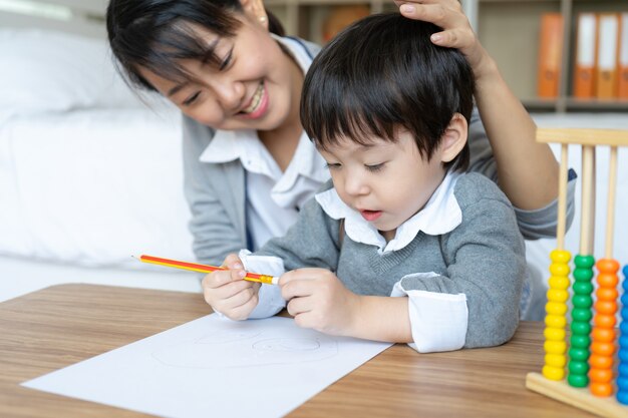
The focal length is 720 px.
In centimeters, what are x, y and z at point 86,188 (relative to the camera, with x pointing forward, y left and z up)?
(140, 44, 4)

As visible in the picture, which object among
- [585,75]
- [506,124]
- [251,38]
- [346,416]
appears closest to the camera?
[346,416]

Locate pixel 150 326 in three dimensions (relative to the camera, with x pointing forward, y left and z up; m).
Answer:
(0.72, 0.16, -0.12)

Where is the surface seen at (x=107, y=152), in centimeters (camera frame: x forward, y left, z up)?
(140, 40, 11)

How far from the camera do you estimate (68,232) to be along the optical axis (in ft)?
4.61

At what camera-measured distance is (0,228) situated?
4.72 feet

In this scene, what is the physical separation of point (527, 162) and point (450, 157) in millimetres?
133

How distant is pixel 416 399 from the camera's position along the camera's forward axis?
0.52 metres

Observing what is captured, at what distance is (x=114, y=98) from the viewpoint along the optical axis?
1.85 meters

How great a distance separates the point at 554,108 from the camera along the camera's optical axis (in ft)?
9.88

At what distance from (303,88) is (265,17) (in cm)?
41

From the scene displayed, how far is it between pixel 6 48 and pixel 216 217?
2.72ft

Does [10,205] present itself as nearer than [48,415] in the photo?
No

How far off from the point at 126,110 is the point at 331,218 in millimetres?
874

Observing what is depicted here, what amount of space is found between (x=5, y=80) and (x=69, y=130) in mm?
279

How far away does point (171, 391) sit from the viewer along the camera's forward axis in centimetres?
54

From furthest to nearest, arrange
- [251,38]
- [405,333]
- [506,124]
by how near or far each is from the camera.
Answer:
1. [251,38]
2. [506,124]
3. [405,333]

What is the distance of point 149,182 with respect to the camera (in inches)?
54.5

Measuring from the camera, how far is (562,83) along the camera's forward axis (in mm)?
2877

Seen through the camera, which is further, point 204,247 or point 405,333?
point 204,247

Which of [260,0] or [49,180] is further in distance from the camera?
[49,180]

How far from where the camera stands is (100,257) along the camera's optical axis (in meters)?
1.41

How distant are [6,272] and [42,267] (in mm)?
82
